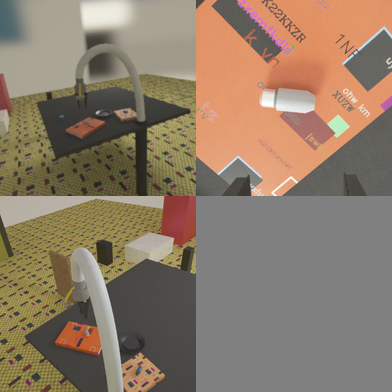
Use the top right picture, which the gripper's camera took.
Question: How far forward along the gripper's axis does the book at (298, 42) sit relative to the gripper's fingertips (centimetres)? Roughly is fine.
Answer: About 12 centimetres, forward only.

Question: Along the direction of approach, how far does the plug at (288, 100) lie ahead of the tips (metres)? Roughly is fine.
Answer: About 0.10 metres along the axis.

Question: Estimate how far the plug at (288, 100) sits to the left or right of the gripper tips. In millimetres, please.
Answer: For the plug at (288, 100): 15 millimetres left.

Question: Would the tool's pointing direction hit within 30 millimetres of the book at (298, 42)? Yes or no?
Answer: No

